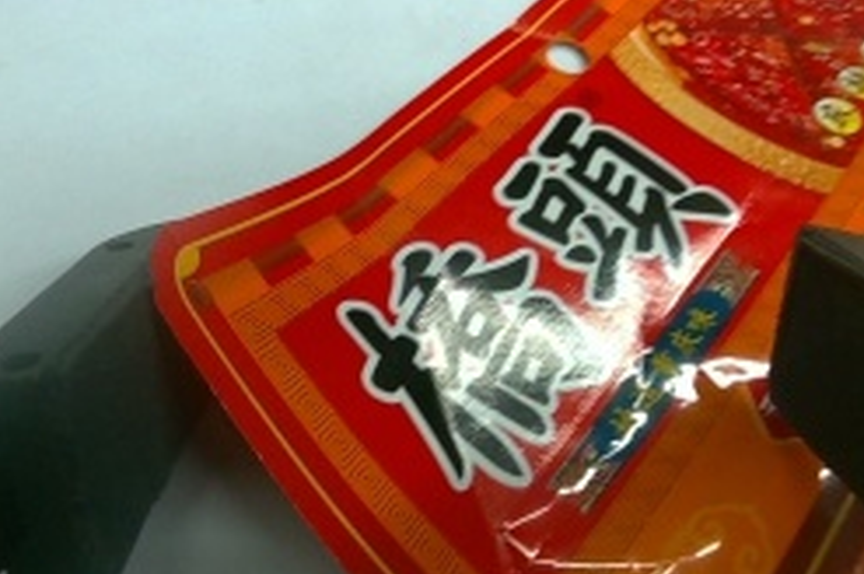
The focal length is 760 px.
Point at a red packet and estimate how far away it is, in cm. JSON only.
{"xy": [473, 313], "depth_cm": 10.7}
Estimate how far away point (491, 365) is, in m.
0.103
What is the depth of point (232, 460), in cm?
9.4
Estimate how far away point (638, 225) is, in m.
0.119
